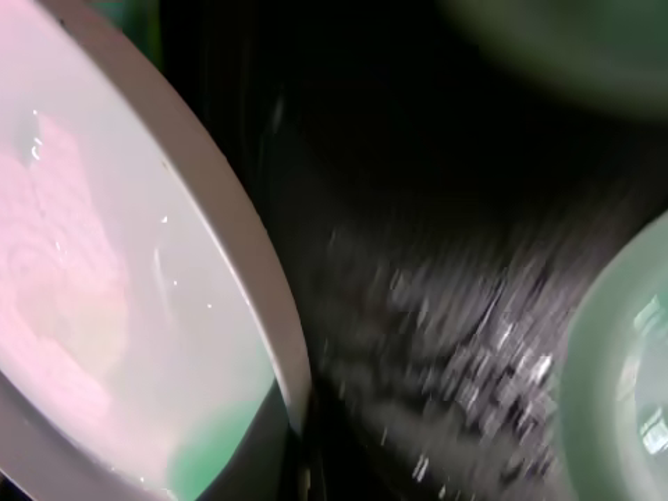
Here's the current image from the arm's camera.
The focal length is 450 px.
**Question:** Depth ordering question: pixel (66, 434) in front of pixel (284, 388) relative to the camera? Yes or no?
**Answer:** no

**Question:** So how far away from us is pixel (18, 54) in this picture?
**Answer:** Roughly 86 mm from the viewpoint.

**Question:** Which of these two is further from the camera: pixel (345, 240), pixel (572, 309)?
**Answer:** Looks like pixel (345, 240).

